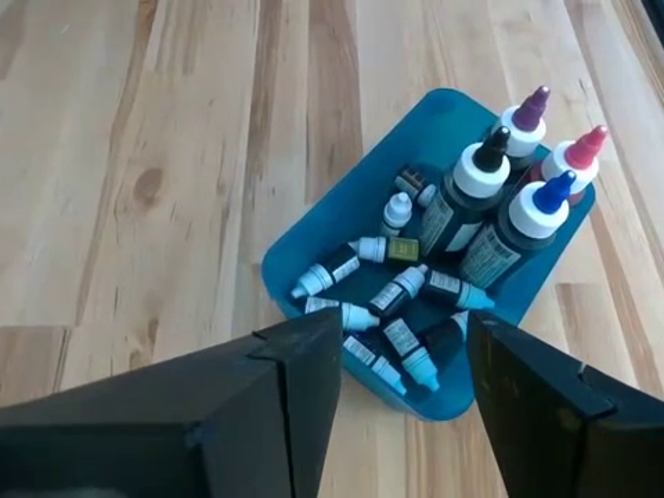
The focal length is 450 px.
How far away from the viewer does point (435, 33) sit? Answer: about 41.4 cm
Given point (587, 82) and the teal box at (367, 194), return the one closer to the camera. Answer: the teal box at (367, 194)
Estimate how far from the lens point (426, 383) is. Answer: about 26.6 cm
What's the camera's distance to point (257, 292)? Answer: about 29.5 cm
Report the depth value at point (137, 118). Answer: about 34.9 cm
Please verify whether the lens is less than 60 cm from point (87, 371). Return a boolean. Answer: true
